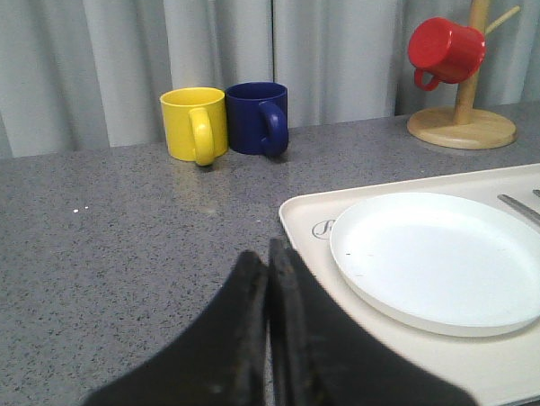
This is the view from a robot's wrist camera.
The spot at pixel (28, 291) is at a depth of 38.8 cm.
The spot at pixel (438, 326) appears at a camera distance of 32.2 cm.
Of the spot at pixel (153, 245) and the spot at pixel (147, 128), the more remote from the camera is the spot at pixel (147, 128).
The camera is separated from the spot at pixel (468, 379) by 29.5 cm.
Going straight from the spot at pixel (28, 291) to the spot at pixel (153, 245) covers 11.2 cm.
The spot at pixel (310, 67) lies at roughly 67.0 cm from the camera.
In this image, the depth of the spot at pixel (308, 22) is roughly 63.4 cm.
The Euclidean distance from the spot at pixel (310, 67) to the spot at pixel (468, 379) measures 49.9 cm.
